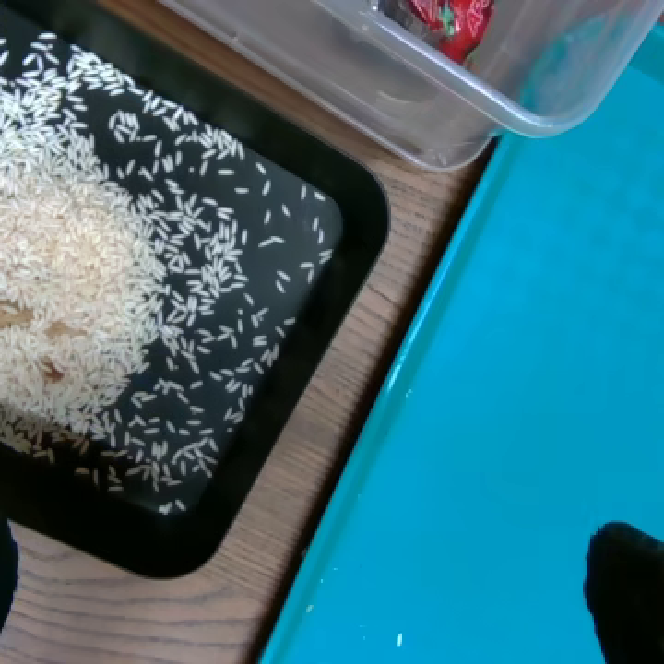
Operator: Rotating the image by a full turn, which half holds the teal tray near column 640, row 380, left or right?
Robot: Right.
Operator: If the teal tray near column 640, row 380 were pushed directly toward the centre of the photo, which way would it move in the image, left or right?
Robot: Left.
